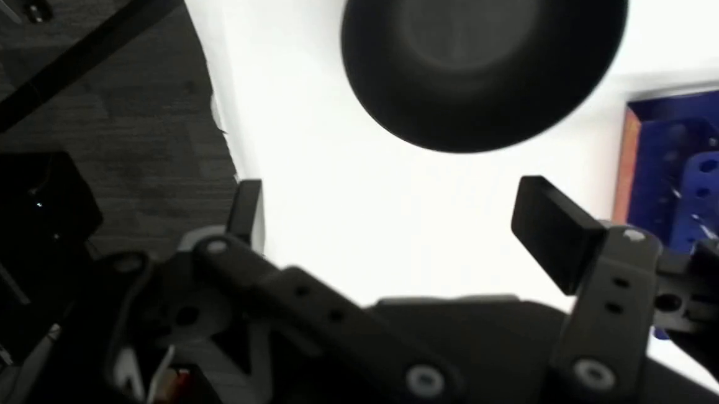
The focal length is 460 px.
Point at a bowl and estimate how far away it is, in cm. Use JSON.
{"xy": [470, 105], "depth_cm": 34.7}
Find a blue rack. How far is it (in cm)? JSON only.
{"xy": [659, 168], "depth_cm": 33.2}
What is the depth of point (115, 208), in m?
1.705
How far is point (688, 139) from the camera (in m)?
0.319
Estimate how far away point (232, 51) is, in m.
0.381
